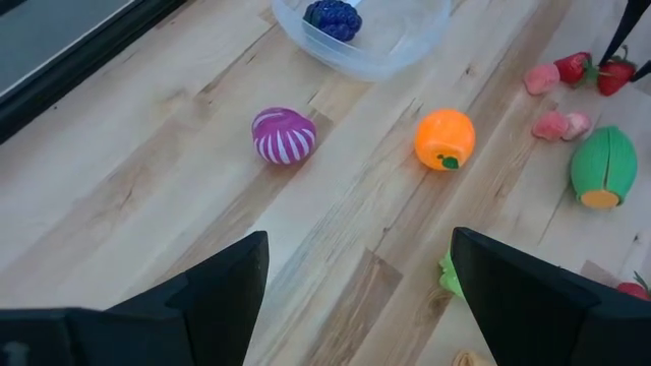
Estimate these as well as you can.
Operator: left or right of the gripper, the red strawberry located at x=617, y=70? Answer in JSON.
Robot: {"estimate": "right"}
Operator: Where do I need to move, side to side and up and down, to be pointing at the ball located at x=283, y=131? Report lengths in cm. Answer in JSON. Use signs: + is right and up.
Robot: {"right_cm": -4.8, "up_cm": 0.6}
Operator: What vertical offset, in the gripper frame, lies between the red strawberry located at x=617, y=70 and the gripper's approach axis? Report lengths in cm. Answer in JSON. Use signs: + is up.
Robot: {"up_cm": 5.3}
